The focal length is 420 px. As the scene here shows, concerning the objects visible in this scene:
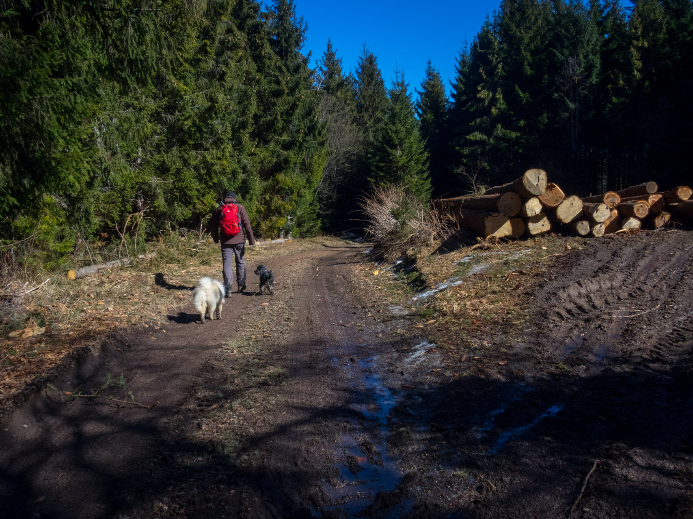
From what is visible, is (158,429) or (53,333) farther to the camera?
(53,333)

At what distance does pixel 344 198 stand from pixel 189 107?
23.5 meters

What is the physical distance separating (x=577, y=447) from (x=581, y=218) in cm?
902

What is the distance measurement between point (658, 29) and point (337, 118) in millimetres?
23197

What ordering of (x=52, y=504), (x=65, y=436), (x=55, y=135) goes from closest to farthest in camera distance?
(x=52, y=504) < (x=65, y=436) < (x=55, y=135)

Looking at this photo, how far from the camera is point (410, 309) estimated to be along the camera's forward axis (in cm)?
795

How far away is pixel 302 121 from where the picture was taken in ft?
83.6

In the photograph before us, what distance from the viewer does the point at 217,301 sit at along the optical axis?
7657 mm

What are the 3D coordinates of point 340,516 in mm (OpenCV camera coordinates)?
(-43, 1684, 2736)

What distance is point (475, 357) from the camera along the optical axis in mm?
5300

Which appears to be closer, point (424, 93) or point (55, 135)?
point (55, 135)

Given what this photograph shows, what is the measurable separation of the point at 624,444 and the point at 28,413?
526cm

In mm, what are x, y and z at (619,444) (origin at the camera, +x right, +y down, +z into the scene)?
(2072, 1402, 3183)

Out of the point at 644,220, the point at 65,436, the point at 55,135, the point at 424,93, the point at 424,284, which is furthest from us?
the point at 424,93

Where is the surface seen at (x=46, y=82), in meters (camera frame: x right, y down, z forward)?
(-3.99, -2.36, 5.54)

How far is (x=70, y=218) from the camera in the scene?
10.2 metres

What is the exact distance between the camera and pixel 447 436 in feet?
11.9

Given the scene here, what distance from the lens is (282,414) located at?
409 cm

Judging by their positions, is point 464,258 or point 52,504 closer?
point 52,504

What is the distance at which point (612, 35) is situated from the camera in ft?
104

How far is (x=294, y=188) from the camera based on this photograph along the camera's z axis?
24.2 metres

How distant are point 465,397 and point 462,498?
1.55m

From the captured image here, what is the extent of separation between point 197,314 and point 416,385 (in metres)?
5.07
